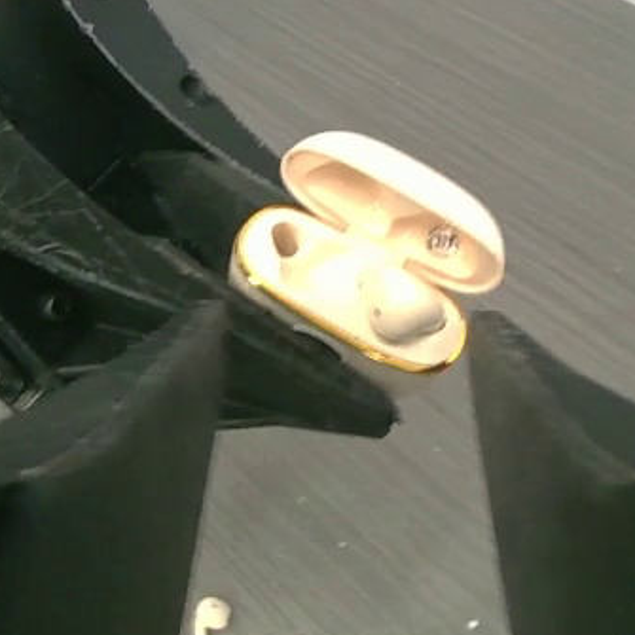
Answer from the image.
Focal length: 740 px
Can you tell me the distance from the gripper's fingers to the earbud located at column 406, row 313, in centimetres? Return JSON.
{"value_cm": 1.3}
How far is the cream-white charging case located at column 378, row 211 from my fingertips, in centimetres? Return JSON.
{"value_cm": 2.6}
